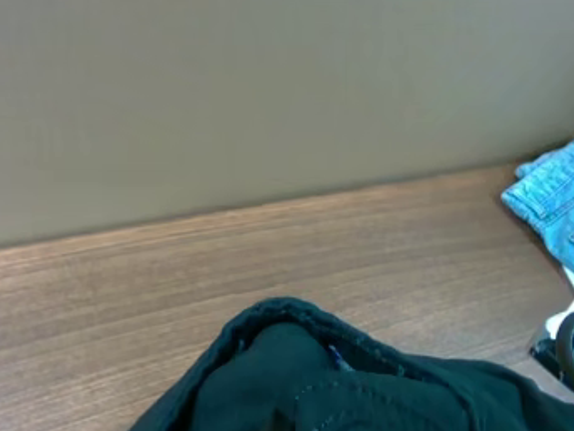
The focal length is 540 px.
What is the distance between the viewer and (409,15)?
0.444 m

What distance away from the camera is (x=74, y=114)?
0.397 m

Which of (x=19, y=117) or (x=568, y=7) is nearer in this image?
(x=19, y=117)

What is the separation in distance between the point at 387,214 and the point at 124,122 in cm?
28.6

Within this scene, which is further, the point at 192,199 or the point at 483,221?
the point at 483,221

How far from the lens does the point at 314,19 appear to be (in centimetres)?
41.2

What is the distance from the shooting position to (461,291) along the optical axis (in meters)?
0.515

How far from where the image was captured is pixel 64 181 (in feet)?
1.441

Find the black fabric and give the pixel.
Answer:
[364,398]

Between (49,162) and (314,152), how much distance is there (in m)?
0.233

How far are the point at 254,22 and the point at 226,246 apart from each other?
0.203 meters

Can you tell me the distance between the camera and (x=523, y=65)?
55.0cm

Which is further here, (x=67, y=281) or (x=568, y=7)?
(x=568, y=7)

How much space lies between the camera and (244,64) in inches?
16.50

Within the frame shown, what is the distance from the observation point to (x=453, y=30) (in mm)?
475

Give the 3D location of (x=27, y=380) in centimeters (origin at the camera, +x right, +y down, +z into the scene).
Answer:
(-18.5, 11.8, 39.0)

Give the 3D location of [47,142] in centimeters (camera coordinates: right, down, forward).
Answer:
(-17.4, -5.3, 40.7)

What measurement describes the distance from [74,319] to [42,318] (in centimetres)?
2.3
